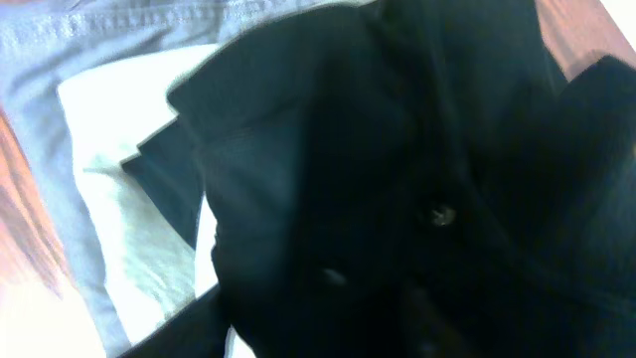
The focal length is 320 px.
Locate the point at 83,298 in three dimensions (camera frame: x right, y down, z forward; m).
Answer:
(-0.132, 0.066, 0.178)

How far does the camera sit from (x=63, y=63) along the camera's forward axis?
180mm

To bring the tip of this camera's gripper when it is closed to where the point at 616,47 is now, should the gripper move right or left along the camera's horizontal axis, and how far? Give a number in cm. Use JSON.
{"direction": "right", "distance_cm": 31.1}

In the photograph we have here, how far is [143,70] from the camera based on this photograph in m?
0.179

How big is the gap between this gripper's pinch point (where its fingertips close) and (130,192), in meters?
0.121

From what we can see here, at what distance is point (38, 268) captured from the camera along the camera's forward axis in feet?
0.579

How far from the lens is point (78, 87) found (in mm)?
175

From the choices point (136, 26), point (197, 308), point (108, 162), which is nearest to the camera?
point (197, 308)

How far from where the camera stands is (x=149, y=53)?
0.198m

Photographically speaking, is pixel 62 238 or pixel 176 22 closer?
pixel 62 238

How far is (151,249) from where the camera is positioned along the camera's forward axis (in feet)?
0.523

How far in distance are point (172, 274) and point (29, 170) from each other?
106mm

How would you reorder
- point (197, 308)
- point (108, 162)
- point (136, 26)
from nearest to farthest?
point (197, 308)
point (108, 162)
point (136, 26)

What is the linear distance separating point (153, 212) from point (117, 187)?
0.073 feet

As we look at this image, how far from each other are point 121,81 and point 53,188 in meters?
0.071

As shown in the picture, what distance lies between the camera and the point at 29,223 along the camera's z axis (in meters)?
0.179

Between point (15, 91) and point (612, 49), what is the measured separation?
0.507m

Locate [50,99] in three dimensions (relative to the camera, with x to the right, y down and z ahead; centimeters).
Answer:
(-15.0, -4.4, 17.7)

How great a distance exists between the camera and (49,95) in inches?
6.97

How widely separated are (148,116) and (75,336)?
0.127 metres

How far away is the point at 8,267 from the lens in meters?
0.174

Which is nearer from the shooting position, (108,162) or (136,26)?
(108,162)

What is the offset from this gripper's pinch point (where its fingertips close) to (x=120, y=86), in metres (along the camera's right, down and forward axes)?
(-0.109, -0.085, 0.081)

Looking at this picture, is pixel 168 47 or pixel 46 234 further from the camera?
pixel 168 47

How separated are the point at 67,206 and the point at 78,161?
3.0cm

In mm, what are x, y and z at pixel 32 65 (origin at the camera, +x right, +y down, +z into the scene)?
(-161, -64, 178)
